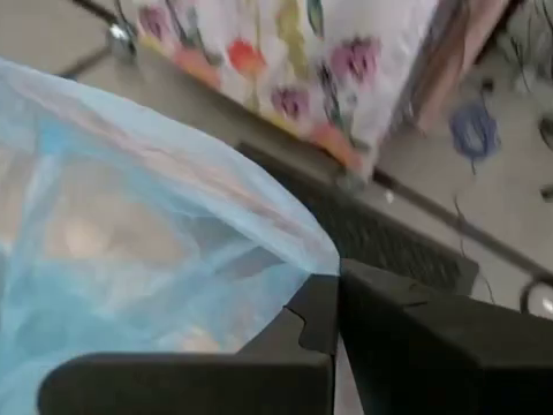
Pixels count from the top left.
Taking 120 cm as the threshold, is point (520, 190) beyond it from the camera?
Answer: Yes.
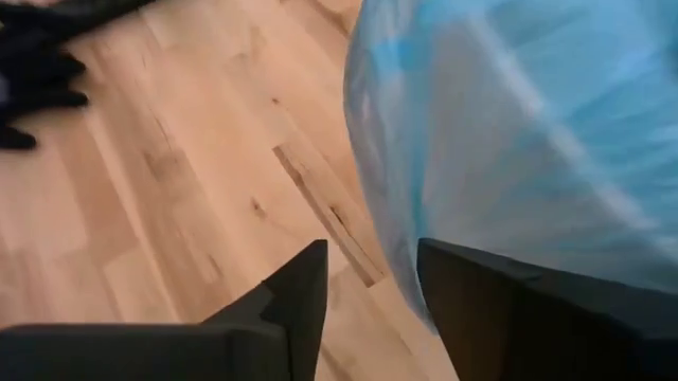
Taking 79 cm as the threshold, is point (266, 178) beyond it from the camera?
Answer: No.
